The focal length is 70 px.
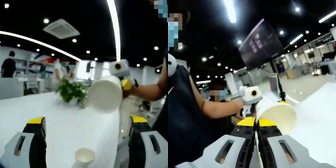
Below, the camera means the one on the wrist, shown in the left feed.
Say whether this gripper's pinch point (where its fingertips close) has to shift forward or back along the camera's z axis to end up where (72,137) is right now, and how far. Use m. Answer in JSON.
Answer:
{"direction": "forward", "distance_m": 0.246}

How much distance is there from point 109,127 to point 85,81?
5665mm

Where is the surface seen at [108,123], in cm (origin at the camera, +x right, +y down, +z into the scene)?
(21.1, 34.6, 55.6)

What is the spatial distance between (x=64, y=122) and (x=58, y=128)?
0.09m

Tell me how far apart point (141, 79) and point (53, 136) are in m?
6.06

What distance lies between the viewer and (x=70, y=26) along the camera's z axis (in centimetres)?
163.7

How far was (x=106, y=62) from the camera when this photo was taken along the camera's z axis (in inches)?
222.04

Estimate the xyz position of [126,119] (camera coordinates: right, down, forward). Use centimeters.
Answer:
(133.7, 110.4, 189.7)

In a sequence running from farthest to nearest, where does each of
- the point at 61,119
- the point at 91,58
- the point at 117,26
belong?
the point at 91,58
the point at 117,26
the point at 61,119

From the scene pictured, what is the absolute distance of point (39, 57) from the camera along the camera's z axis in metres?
4.62

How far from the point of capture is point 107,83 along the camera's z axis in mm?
125

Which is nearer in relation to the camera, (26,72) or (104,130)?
(104,130)

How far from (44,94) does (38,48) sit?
5167 mm

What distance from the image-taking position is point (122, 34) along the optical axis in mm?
2113

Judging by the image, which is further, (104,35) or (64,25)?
(104,35)

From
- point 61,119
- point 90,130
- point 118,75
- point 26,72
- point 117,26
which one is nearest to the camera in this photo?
point 118,75

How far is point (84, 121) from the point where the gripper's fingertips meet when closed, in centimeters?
52.2

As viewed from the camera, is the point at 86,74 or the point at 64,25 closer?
the point at 64,25

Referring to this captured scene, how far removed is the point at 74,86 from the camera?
32.49 inches

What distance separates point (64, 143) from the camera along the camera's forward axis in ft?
1.01

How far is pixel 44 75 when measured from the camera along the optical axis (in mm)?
4056

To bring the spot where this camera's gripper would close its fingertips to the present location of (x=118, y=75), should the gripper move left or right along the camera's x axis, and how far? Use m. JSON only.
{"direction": "right", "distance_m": 0.132}

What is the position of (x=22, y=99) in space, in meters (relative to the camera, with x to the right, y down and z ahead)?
(-0.784, 0.195, 0.693)

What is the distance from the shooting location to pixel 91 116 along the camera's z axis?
2.222 feet

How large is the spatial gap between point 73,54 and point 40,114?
18.952ft

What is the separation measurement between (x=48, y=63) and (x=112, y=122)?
20.234 feet

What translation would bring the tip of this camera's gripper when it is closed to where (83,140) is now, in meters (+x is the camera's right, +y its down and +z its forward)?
(-0.004, 0.284, 0.231)
